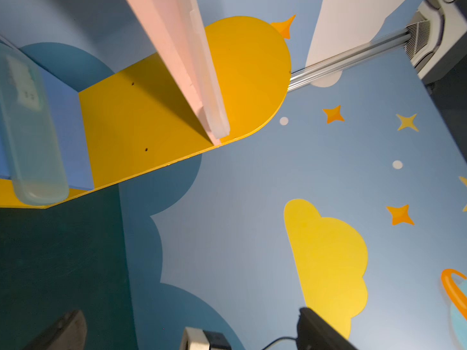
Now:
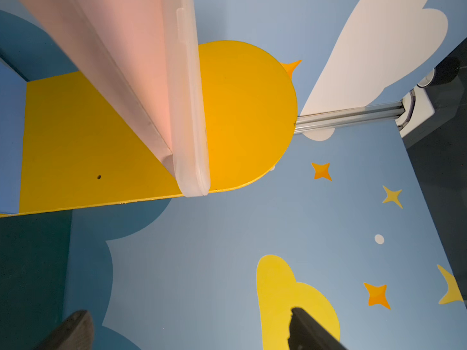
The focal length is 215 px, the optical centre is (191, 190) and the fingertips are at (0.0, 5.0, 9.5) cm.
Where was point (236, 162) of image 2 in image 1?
[248, 112]
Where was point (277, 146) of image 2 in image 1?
[278, 90]
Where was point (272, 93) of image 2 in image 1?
[268, 51]
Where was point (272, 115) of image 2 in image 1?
[270, 68]
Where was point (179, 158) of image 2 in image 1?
[207, 107]
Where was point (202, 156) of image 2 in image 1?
[221, 105]
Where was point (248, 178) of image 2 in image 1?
[259, 122]
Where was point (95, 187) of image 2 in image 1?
[145, 157]
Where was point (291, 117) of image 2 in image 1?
[285, 66]
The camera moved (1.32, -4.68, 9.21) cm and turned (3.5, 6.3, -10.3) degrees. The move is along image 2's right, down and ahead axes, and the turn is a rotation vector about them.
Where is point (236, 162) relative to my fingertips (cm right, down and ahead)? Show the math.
Match in image 1: (248, 112)
Lens distortion: small, but non-square pixels can throw off triangulation
Depth by eye ≈ 27.0 cm
Right of the camera ≈ 5.7 cm
Down from the camera ≈ -3.2 cm
From the fingertips = (right, down, depth) - fingertips = (5.7, -3.2, 27.0) - (0.0, 5.0, 9.5) = (5.7, -8.2, 17.5) cm
Between the fingers? no
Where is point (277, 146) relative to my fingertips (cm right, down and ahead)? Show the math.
Match in image 1: (278, 90)
Lens distortion: small, but non-square pixels can throw off triangulation
Depth by eye ≈ 26.3 cm
Right of the camera ≈ 10.6 cm
Down from the camera ≈ -5.0 cm
From the fingertips = (right, down, depth) - fingertips = (10.6, -5.0, 26.3) - (0.0, 5.0, 9.5) = (10.6, -10.0, 16.8) cm
Between the fingers? no
